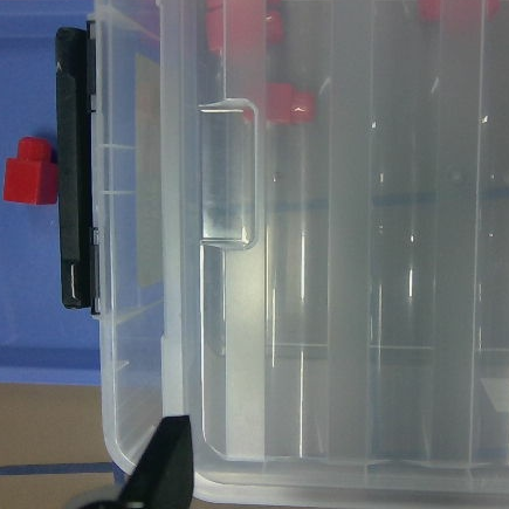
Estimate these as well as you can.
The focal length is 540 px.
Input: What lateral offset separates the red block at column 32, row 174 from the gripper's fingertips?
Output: Left 246mm.
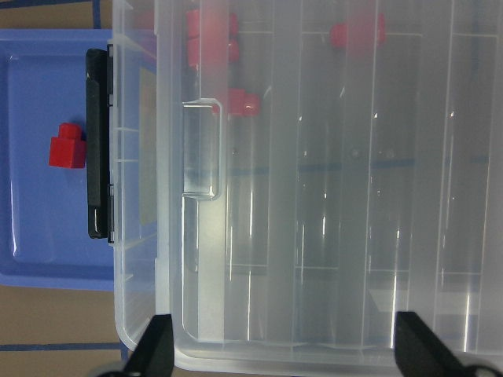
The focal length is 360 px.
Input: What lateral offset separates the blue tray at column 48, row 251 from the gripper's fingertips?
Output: Left 292mm.
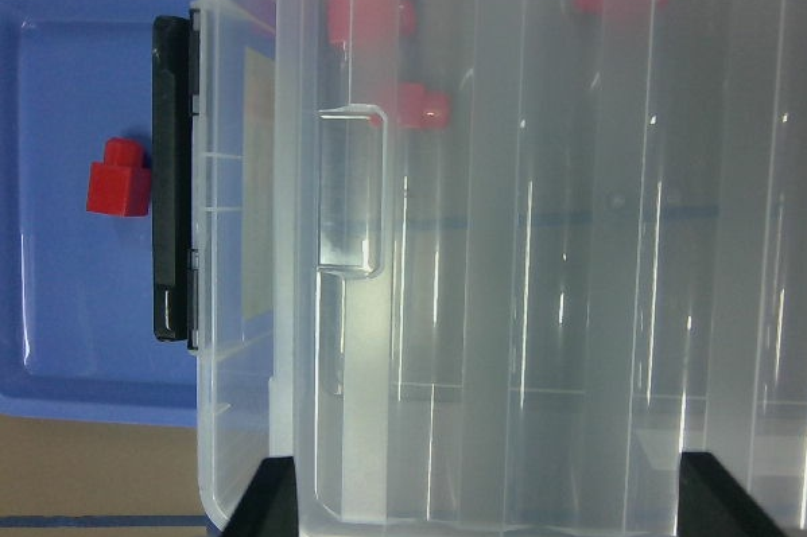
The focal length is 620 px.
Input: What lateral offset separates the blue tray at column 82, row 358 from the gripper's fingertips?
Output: Left 292mm.
